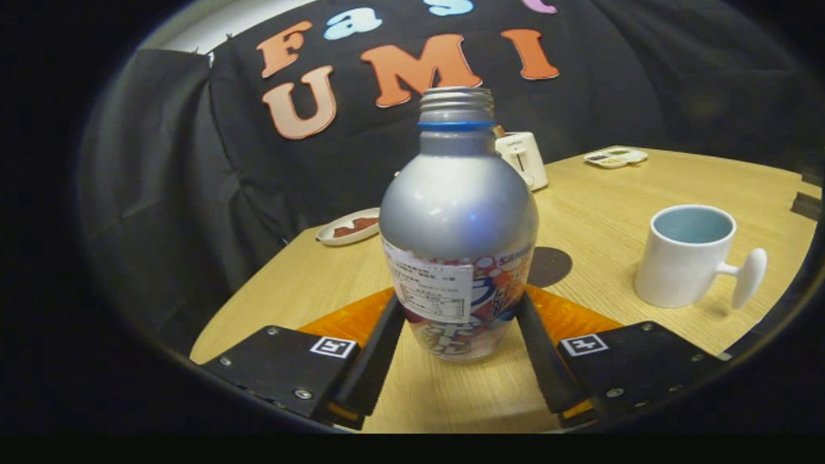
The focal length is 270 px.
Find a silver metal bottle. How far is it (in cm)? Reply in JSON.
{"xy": [457, 207], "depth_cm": 8.5}
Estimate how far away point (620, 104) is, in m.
0.655
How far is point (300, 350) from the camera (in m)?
0.064
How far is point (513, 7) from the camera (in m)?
0.579
